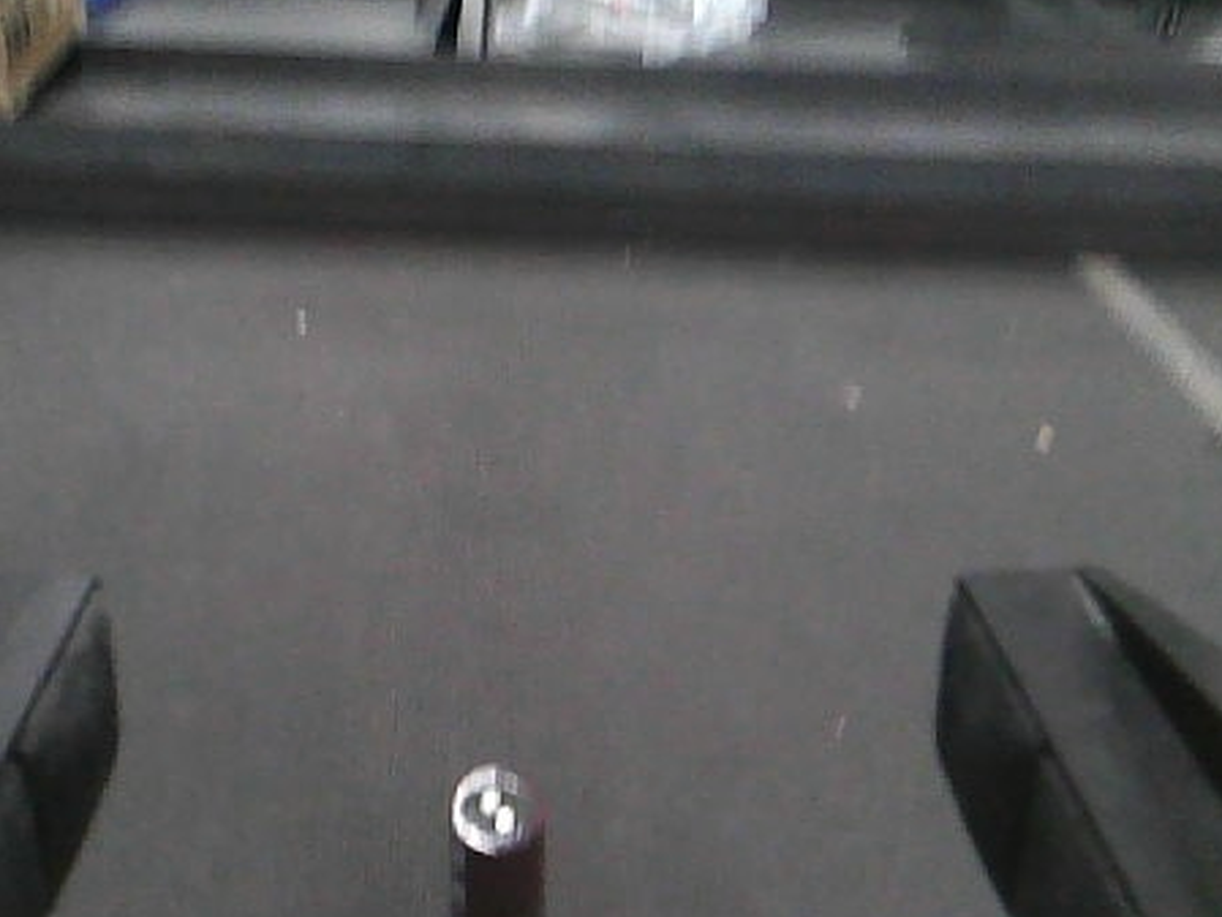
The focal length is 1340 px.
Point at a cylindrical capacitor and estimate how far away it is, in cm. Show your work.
Position in the image: (496, 809)
Endpoints: (453, 847), (542, 847)
Apparent size = 542 - 453 = 89 px
True size: about 2.8 cm
Distance = focal length * true size / apparent size = 1340 * 2.8 / 89 = 42.2 cm
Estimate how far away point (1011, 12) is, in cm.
168.9
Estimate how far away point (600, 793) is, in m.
0.482
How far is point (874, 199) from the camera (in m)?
0.841
